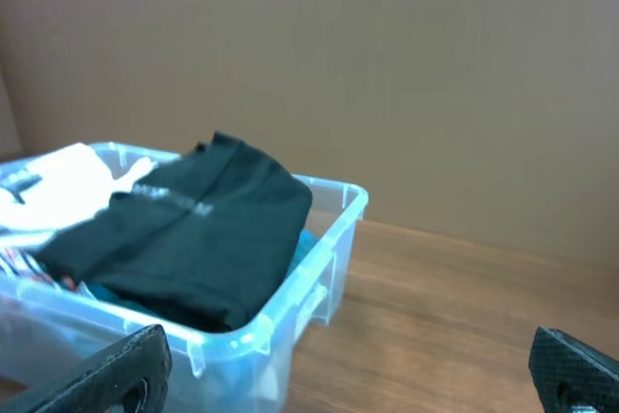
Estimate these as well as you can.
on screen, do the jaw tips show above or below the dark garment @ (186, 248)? below
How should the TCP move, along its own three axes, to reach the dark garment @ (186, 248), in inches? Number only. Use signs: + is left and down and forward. (5.2, 3.0, 6.8)
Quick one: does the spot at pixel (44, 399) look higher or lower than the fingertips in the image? lower
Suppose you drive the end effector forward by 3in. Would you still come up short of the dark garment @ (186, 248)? yes
